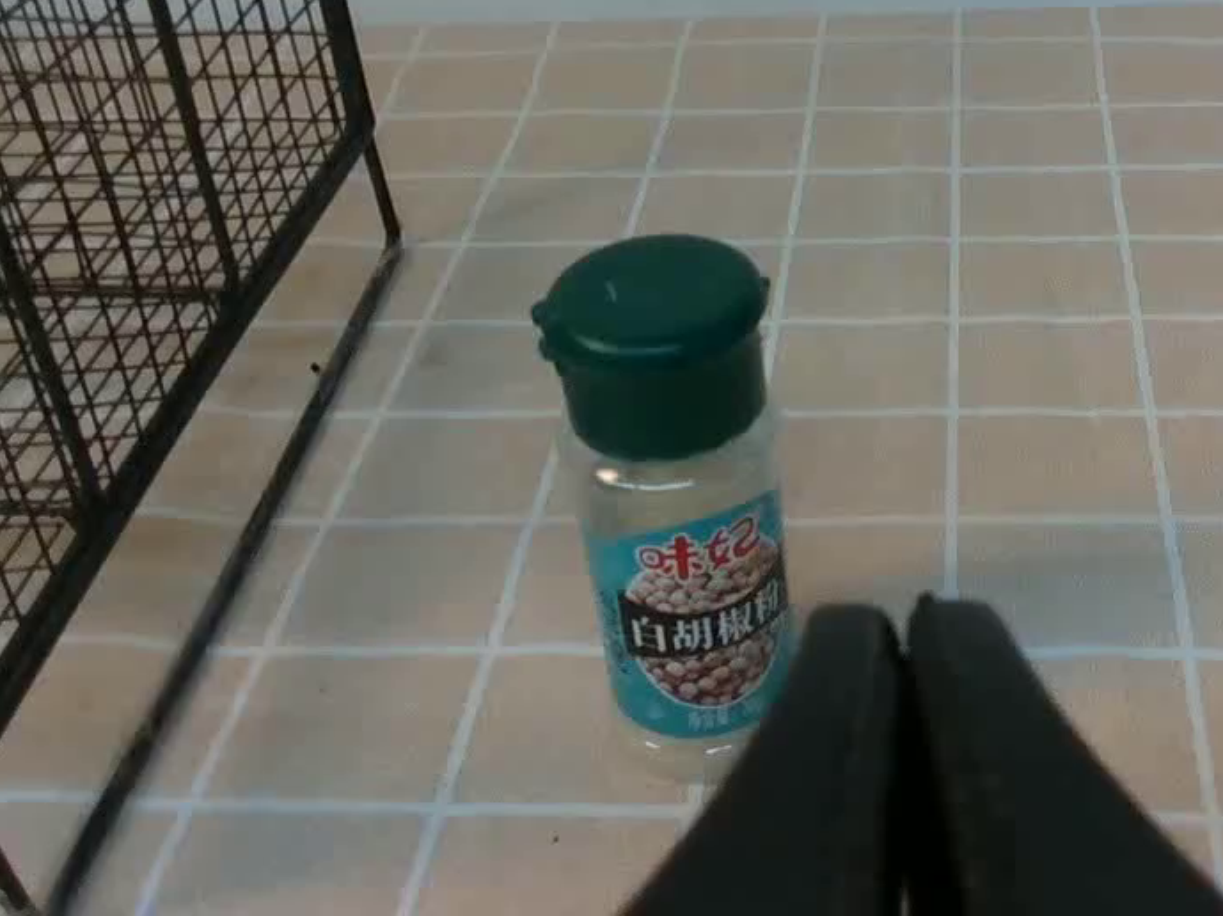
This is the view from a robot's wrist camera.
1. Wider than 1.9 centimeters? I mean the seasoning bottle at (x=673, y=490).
Yep.
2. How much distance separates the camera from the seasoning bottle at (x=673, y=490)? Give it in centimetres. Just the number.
28.4
